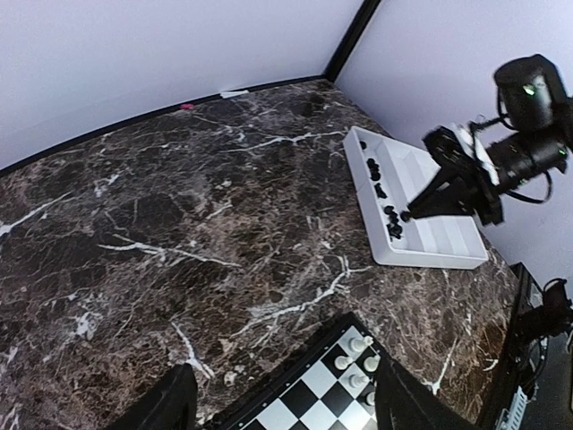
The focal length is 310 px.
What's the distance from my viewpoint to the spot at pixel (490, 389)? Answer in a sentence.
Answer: Measured from the camera, the spot at pixel (490, 389) is 375 mm away.
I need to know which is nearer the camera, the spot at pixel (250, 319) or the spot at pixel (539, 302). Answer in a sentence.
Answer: Between the spot at pixel (250, 319) and the spot at pixel (539, 302), the one closer to the camera is the spot at pixel (250, 319).
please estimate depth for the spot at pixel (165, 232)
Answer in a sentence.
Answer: The distance from the camera to the spot at pixel (165, 232) is 351 mm.
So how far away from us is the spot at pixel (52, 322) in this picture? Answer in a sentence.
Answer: Along the camera's viewing axis, the spot at pixel (52, 322) is 243 mm out.
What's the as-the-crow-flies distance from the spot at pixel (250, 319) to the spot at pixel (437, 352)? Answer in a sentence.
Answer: The actual distance between the spot at pixel (250, 319) and the spot at pixel (437, 352) is close to 287 mm.
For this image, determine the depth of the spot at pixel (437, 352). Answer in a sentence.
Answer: The depth of the spot at pixel (437, 352) is 386 mm.
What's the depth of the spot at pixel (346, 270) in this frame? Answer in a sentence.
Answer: The image puts the spot at pixel (346, 270) at a depth of 414 mm.
